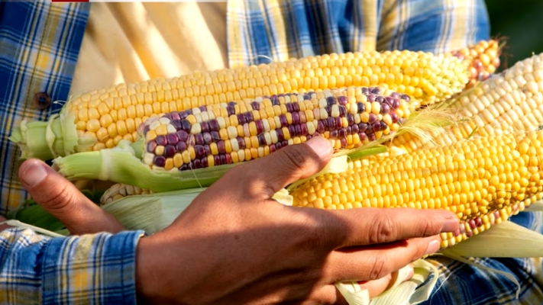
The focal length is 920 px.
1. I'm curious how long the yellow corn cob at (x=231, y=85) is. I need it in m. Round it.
~0.24 metres
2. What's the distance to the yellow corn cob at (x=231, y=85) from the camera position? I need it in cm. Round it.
~48 centimetres
